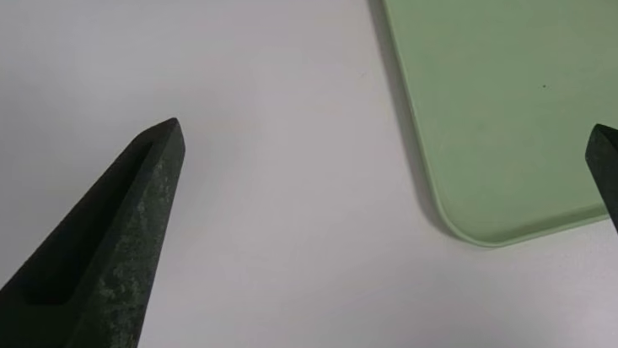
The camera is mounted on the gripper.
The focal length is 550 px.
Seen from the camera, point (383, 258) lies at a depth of 0.321 m.
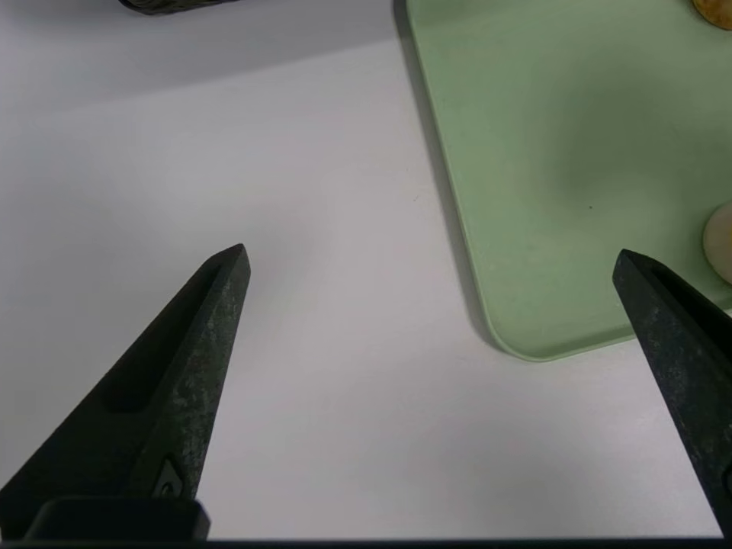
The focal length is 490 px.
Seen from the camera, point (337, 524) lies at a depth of 0.300 m.
